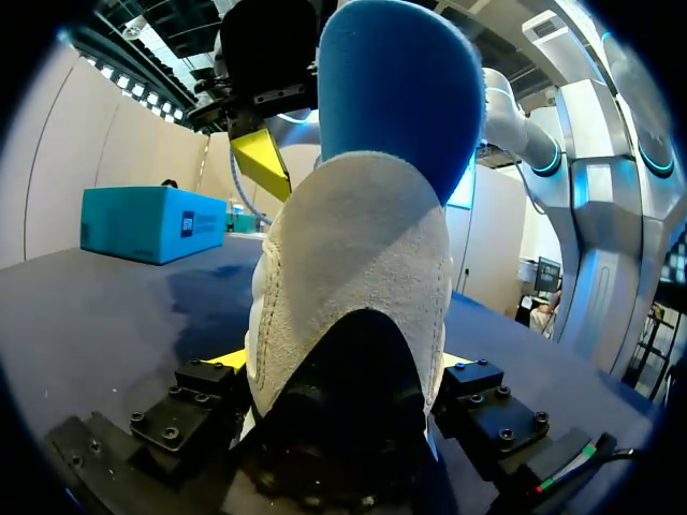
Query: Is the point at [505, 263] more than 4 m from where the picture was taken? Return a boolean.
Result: false
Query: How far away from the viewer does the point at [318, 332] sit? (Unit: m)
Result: 0.064 m
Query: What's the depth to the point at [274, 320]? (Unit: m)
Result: 0.067 m
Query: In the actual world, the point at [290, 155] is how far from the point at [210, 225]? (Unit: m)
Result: 2.007 m
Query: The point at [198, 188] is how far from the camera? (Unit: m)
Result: 2.316 m
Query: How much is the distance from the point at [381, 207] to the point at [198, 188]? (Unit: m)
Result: 3.023 m
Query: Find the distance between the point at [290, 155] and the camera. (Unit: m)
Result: 2.227 m
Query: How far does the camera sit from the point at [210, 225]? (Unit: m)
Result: 0.540 m
